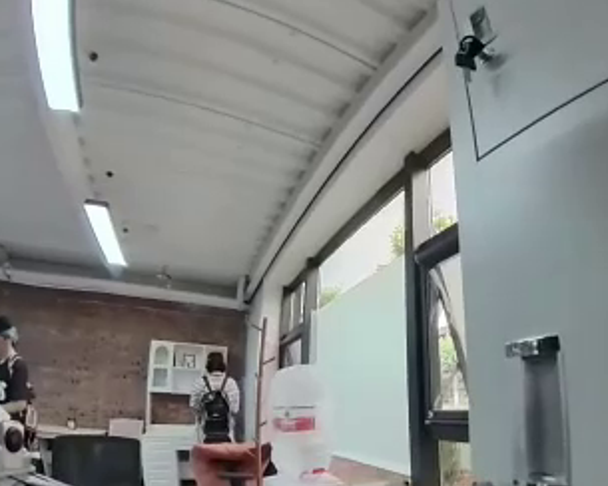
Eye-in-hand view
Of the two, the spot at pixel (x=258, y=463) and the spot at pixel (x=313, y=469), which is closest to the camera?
spot at pixel (x=313, y=469)
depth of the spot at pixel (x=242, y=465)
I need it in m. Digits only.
1.94
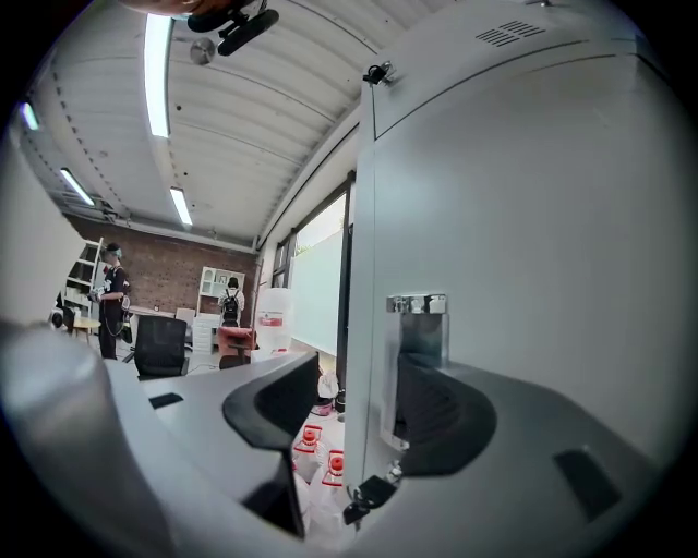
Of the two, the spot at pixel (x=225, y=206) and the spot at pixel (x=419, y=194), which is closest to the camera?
spot at pixel (x=419, y=194)
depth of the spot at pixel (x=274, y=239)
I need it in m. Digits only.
3.44
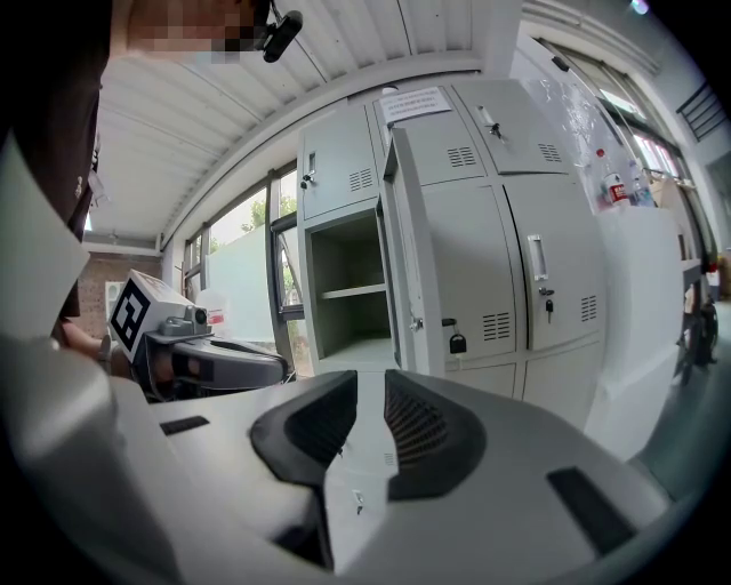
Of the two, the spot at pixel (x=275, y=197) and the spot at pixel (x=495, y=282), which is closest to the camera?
spot at pixel (x=495, y=282)
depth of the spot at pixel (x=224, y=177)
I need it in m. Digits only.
1.48
